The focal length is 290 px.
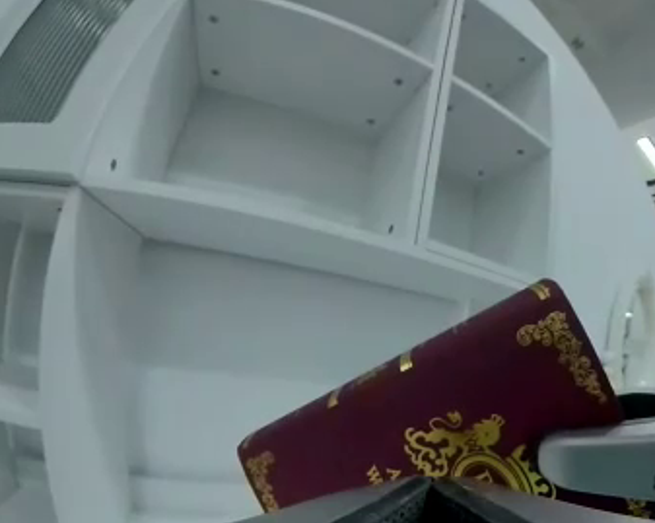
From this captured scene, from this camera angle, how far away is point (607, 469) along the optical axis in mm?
58

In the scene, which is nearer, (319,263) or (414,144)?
(414,144)

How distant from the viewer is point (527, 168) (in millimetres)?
537

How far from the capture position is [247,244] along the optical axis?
0.480m

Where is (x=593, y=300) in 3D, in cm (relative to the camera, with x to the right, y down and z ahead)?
(93.8, 9.2, 76.8)

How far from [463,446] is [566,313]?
0.259 ft

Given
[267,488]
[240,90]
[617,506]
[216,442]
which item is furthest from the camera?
[240,90]

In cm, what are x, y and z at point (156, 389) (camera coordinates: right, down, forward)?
(-32.1, 21.0, 49.6)

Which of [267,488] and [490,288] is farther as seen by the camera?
[490,288]

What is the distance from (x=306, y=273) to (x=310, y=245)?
16.5 cm

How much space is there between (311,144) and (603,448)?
662 millimetres

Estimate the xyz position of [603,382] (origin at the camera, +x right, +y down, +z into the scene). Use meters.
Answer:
(0.117, 0.048, 0.082)

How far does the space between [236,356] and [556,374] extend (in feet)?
1.742

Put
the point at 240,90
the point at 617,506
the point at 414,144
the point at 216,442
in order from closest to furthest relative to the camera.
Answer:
the point at 617,506 → the point at 414,144 → the point at 216,442 → the point at 240,90

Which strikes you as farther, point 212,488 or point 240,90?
point 240,90

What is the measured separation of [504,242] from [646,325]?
130.4cm

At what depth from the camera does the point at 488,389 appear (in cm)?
10.8

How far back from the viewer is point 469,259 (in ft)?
1.288

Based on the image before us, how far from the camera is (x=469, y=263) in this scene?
39.2 cm

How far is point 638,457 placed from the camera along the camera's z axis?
0.169ft

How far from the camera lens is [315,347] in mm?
565

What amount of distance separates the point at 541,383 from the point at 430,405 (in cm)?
5.3

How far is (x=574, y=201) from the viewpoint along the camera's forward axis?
0.793 metres
